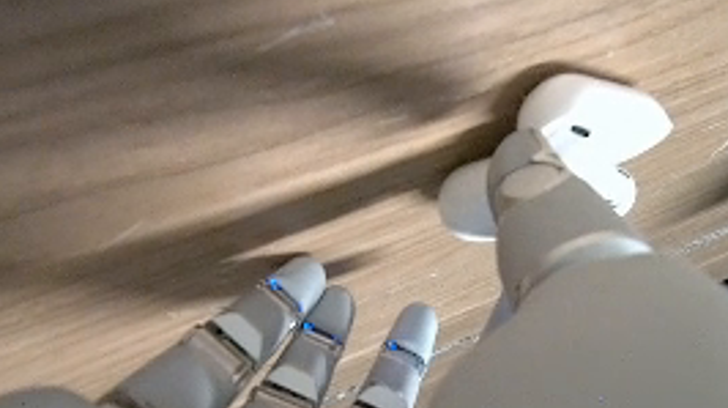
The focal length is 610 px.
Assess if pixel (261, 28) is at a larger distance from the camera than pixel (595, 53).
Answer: no
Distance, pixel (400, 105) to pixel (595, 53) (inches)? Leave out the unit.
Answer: 1.9
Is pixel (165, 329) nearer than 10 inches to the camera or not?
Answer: yes
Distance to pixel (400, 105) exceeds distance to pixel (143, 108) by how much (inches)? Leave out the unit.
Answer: 1.1
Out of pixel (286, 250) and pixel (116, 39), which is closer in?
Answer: pixel (116, 39)
